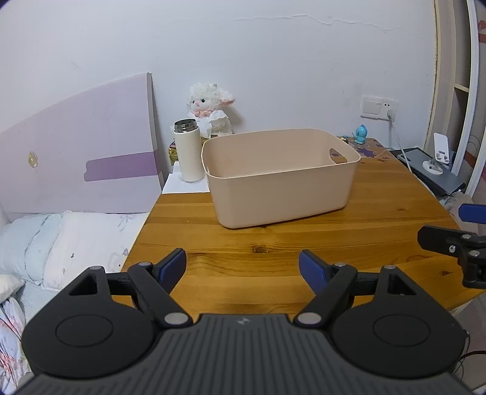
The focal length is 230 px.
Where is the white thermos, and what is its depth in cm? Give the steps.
Pixel: (188, 152)
Edge pixels: (184, 119), (194, 182)
Span in the image = sqrt((194 - 184)**2 + (182 - 119)**2) = 64 px
True span ~ 16.0 cm
Depth = focal length * true span / span in the image = 230 * 16.0 / 64 = 57.5 cm
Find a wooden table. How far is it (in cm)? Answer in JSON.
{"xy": [273, 261], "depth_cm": 35.3}
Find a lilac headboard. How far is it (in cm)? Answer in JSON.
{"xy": [79, 152], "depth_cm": 76.8}
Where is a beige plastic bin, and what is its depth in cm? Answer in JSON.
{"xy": [282, 194], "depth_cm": 37.5}
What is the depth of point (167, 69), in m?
0.688
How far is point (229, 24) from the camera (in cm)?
59.9
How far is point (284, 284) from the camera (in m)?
0.315
